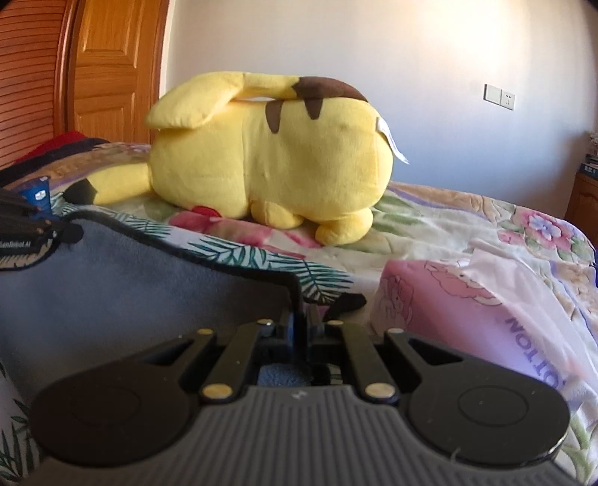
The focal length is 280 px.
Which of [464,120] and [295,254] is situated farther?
[464,120]

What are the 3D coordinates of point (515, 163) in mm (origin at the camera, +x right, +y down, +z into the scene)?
(1033, -398, 996)

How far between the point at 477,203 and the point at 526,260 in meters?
0.20

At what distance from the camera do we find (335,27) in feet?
3.29

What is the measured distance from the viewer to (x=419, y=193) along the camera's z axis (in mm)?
531

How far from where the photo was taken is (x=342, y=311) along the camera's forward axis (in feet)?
0.66

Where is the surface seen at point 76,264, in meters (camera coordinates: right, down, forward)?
(-0.182, 0.015, 0.170)

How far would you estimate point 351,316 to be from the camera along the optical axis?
0.650 ft

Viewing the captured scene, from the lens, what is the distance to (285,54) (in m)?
1.13

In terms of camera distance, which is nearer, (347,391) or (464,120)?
(347,391)

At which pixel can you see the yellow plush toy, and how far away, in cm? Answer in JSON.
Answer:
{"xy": [269, 161], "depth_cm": 34.1}

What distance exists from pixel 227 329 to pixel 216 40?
1632 mm

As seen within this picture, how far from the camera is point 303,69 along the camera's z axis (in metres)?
1.15

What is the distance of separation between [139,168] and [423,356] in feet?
1.41

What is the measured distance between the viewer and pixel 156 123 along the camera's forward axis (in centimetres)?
32.4

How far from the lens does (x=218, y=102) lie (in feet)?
1.08

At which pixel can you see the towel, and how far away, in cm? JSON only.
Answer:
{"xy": [131, 292], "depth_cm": 16.4}

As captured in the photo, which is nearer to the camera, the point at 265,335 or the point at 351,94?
the point at 265,335

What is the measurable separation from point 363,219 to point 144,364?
0.33 metres
